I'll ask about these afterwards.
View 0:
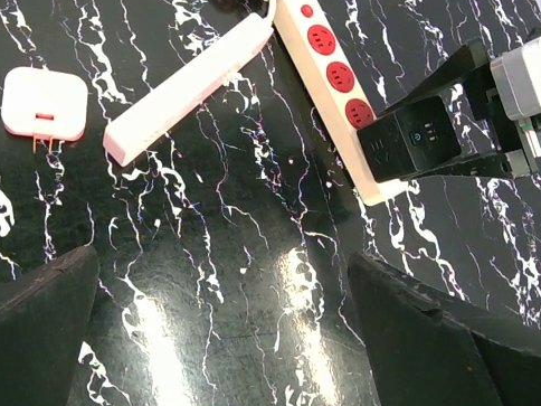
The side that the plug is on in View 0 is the right.
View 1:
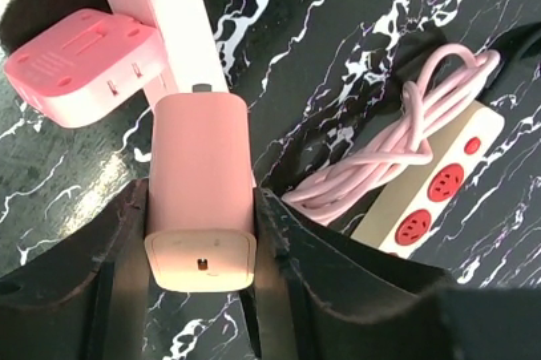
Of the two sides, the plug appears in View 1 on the left.
